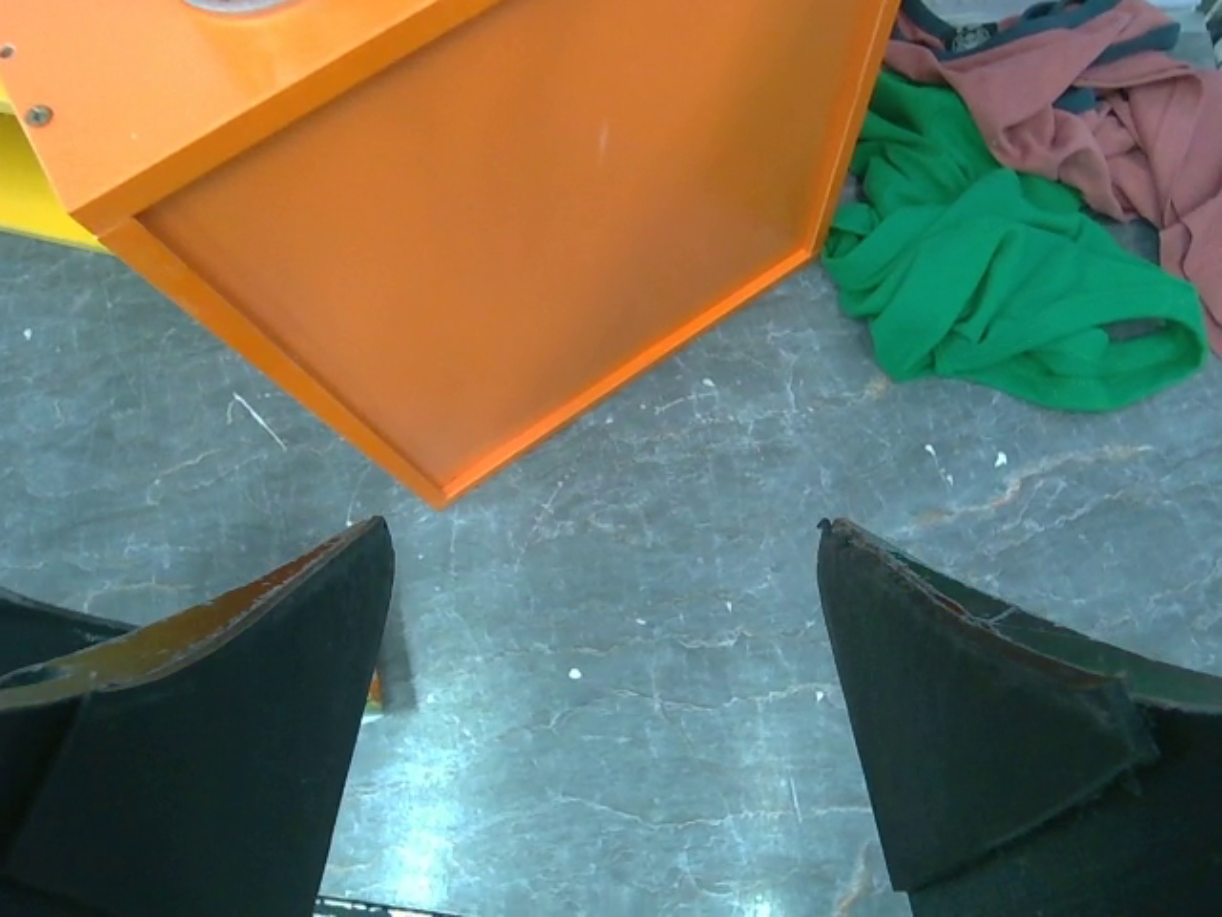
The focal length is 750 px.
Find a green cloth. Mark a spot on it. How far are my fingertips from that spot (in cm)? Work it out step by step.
Where the fingertips would meet: pixel (601, 545), depth ≈ 14.9 cm
Green cloth: pixel (982, 277), depth ≈ 46.6 cm
Ahead = object depth - fingertip depth = 46.6 - 14.9 = 31.7 cm
Right of the fingertips ≈ 23.6 cm
Down from the fingertips ≈ -13.2 cm
Straight-line distance = √(ahead² + right² + down²) = √(31.7² + 23.6² + (-13.2)²) = 41.7 cm
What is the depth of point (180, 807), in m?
0.078
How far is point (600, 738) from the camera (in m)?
0.477
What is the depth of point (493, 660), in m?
0.498
